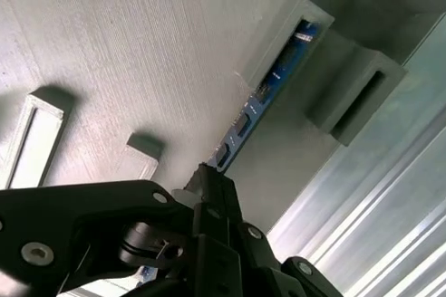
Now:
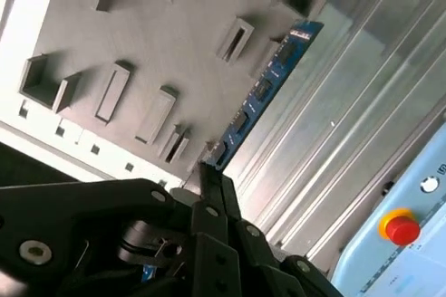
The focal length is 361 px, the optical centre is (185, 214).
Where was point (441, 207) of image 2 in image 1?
out of view
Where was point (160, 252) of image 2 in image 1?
moved
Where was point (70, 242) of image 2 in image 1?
on the gripper
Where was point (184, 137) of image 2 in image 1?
hidden
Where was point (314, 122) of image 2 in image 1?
[417, 194]
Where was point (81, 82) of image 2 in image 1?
out of view
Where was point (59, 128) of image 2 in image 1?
out of view
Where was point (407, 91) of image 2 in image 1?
out of view
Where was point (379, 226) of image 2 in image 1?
out of view
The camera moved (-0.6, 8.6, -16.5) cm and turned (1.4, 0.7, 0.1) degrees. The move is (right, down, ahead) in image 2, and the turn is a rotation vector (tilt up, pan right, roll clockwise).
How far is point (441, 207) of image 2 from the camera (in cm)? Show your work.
Match in image 1: out of view, so can't triangulate
Depth ≈ 36.1 cm
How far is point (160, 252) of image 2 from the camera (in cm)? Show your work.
Match in image 1: it moved, so can't triangulate
Depth ≈ 11.6 cm
